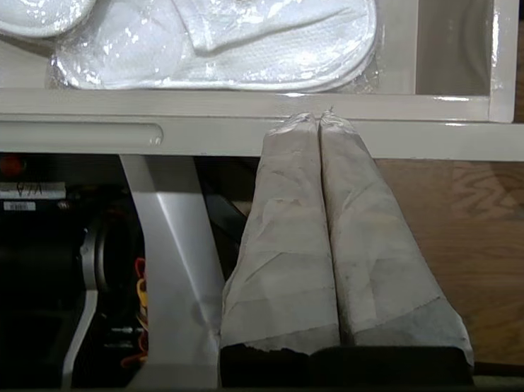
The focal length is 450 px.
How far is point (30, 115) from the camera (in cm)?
20.8
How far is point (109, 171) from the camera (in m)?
0.558
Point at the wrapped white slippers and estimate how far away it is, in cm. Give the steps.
Pixel: (218, 27)
Edge pixels: (84, 22), (376, 22)
Size in the image = 376 − 84 = 292 px
True size ≈ 23.7 cm
Depth = focal length × true size / size in the image = 450 × 23.7 / 292 = 36.5 cm
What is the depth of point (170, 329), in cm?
55.5
